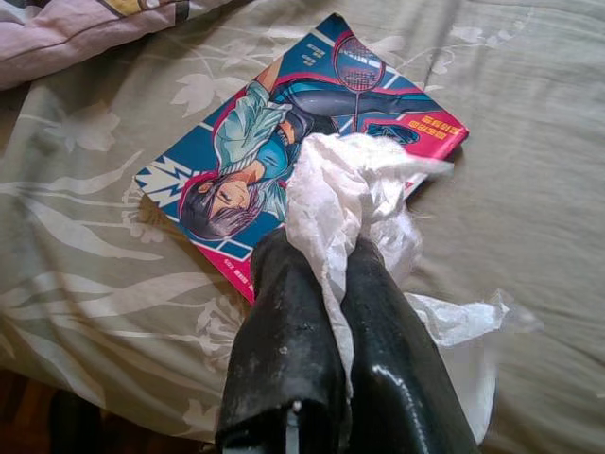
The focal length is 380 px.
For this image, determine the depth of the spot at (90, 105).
29.5 centimetres
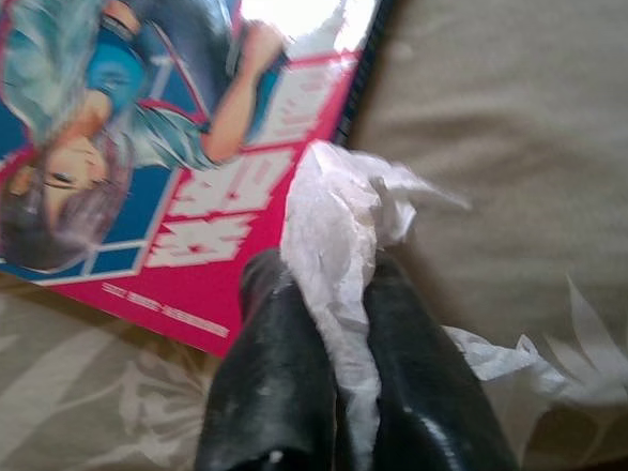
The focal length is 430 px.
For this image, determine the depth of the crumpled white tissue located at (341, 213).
8.6 centimetres
